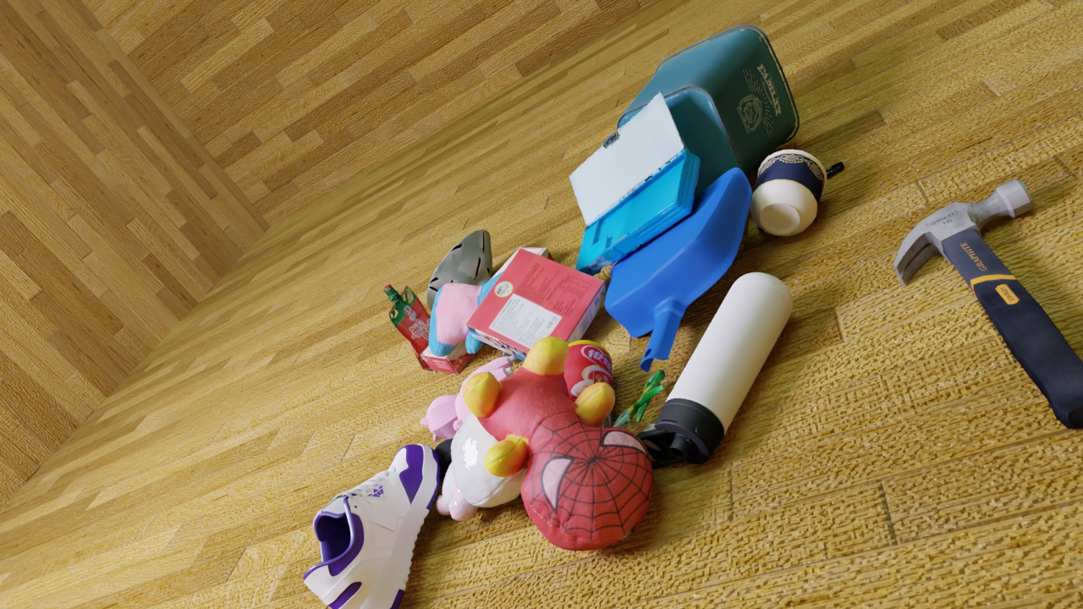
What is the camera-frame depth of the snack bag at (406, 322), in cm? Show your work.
Edges: (386, 284), (430, 370)
True size parallel to the image plane ≈ 15.5 cm
Size in pixels = √((430 - 386)² + (370 - 284)²) = 97 px
Focal length ≈ 780 px
Distance = focal length · true size / size in pixels = 780 · 15.5 / 97 = 124.6 cm
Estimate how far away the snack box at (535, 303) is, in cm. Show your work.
Edges: (489, 286), (587, 330)
True size parallel to the image plane ≈ 14.6 cm
Size in pixels = √((587 - 489)² + (330 - 286)²) = 107 px
Distance = focal length · true size / size in pixels = 780 · 14.6 / 107 = 106.4 cm
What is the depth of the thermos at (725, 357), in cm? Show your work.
Edges: (775, 277), (657, 467)
True size parallel to the image plane ≈ 23.1 cm
Size in pixels = √((775 - 657)² + (467 - 277)²) = 224 px
Distance = focal length · true size / size in pixels = 780 · 23.1 / 224 = 80.4 cm
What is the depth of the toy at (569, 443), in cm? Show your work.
Edges: (527, 353), (626, 536)
True size parallel to the image plane ≈ 20.1 cm
Size in pixels = √((626 - 527)² + (536 - 353)²) = 208 px
Distance = focal length · true size / size in pixels = 780 · 20.1 / 208 = 75.4 cm
